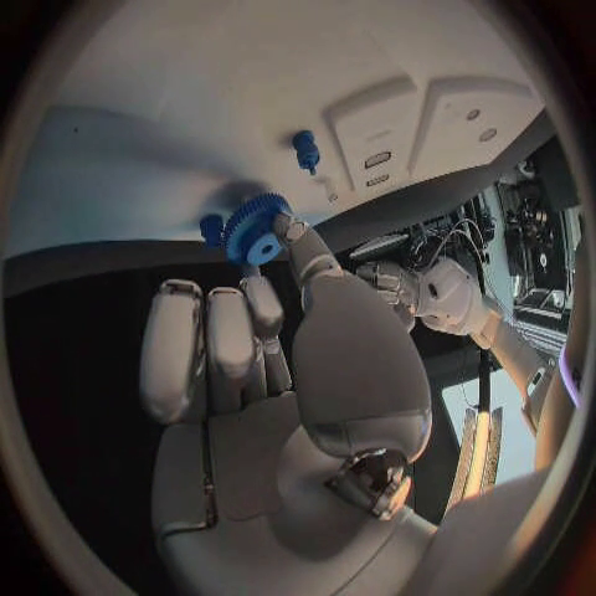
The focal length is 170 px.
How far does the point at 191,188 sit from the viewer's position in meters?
0.090

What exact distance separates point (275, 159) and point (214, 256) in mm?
171

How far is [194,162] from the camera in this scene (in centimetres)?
7.2

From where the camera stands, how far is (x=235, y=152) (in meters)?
0.078

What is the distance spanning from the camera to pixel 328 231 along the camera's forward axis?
0.315 meters

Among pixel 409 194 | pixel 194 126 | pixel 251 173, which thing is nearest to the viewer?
pixel 194 126

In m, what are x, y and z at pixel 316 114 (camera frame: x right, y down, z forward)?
(0.012, -0.079, 0.069)

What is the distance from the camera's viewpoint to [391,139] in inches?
3.37

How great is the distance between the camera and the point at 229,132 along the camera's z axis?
0.065m

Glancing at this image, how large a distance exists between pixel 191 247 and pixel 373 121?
21.5 centimetres

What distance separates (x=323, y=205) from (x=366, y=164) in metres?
0.081

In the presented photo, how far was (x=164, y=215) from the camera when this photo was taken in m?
0.099

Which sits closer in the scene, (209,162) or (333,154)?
(209,162)

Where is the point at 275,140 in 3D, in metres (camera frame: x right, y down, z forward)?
(-0.011, -0.073, 0.081)

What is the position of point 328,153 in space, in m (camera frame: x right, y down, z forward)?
(0.025, -0.083, 0.102)

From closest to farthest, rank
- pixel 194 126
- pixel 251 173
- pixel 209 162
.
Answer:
pixel 194 126, pixel 209 162, pixel 251 173

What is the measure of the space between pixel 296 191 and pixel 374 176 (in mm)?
77

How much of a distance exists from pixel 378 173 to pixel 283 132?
0.328 feet

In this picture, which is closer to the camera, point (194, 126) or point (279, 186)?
point (194, 126)

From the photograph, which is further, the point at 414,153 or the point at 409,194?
the point at 409,194

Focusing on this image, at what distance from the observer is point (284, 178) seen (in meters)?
0.119

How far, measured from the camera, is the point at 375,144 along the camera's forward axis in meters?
0.090

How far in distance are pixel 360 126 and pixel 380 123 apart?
0.044 ft
